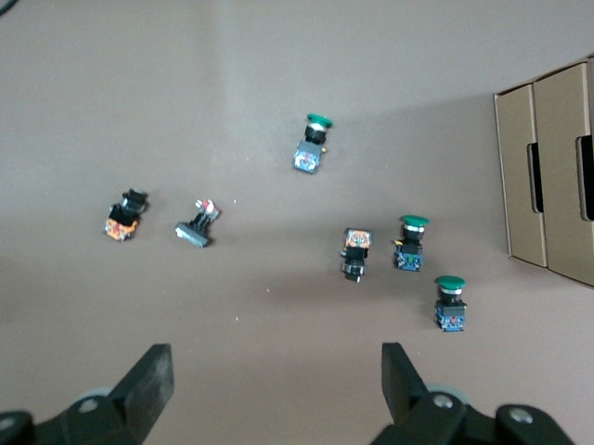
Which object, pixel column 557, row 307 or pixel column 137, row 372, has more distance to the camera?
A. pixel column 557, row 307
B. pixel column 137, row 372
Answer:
A
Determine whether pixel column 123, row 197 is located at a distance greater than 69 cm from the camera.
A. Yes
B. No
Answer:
B
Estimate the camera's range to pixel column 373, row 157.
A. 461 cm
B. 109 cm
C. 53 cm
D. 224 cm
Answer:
C
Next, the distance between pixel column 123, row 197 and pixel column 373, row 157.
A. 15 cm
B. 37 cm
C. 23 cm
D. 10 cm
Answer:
B
